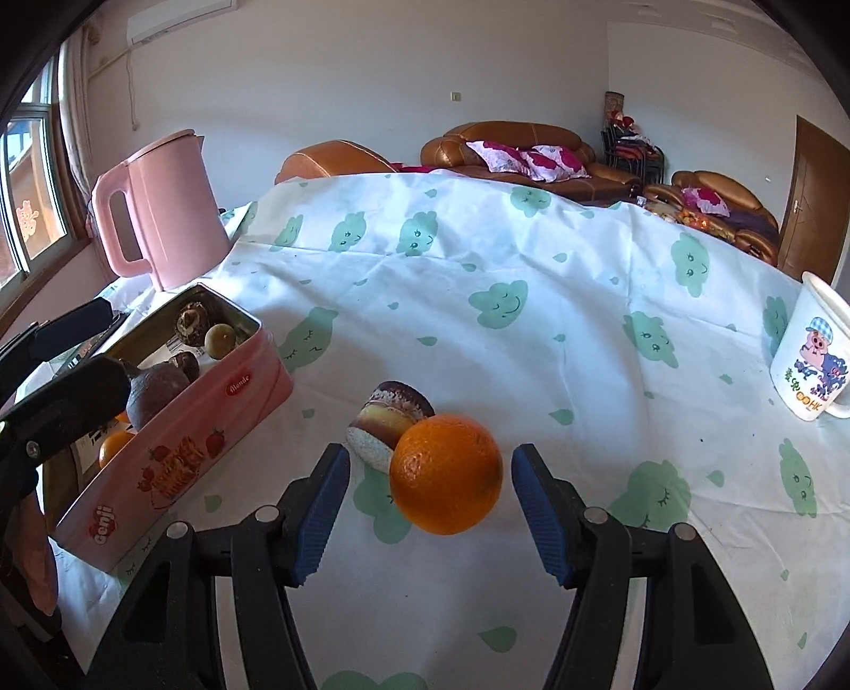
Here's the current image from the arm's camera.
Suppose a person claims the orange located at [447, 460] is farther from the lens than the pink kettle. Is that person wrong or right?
Wrong
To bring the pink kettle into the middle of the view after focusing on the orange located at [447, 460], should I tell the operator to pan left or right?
Left
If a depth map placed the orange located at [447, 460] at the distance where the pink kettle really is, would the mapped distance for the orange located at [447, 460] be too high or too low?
Too high
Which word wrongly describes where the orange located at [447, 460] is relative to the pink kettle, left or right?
Left
